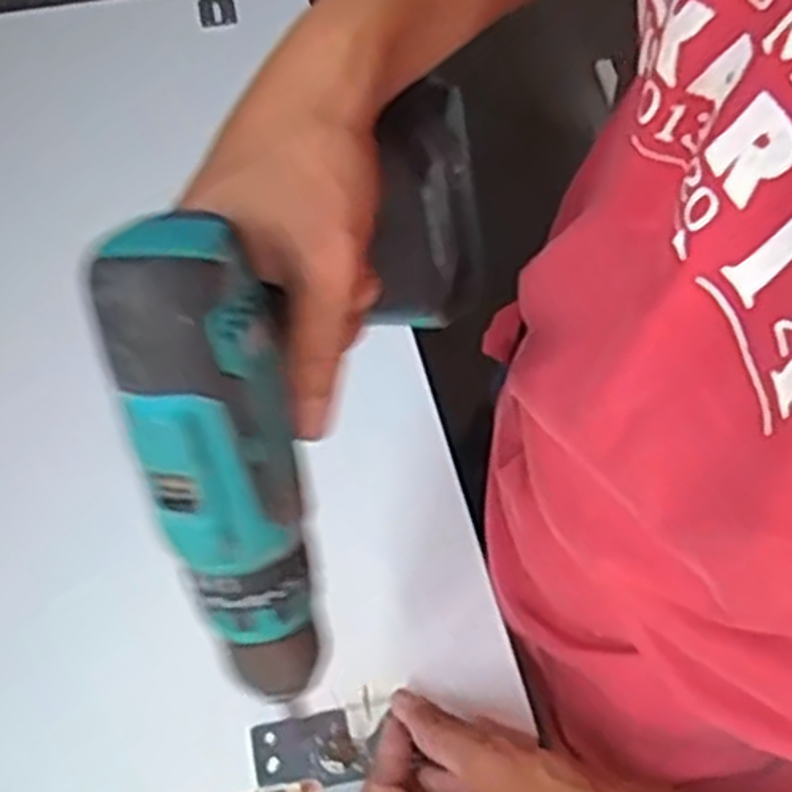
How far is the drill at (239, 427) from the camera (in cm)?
38.8
